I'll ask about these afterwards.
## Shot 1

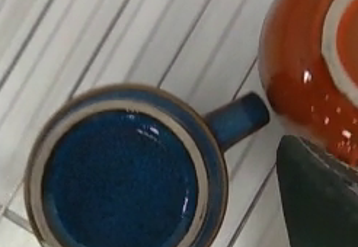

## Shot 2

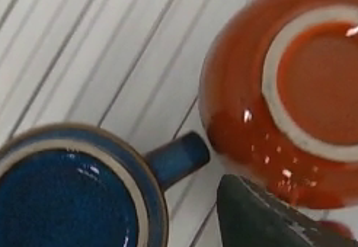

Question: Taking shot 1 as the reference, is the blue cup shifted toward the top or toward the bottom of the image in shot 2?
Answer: Toward the bottom

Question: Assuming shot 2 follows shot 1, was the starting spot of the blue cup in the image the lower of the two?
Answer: No

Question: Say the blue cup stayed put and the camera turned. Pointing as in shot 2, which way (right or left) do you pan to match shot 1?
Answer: Left

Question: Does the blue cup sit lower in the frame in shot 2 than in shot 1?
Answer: Yes

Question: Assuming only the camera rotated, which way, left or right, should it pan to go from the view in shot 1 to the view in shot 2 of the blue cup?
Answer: Right

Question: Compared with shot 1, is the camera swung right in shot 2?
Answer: Yes

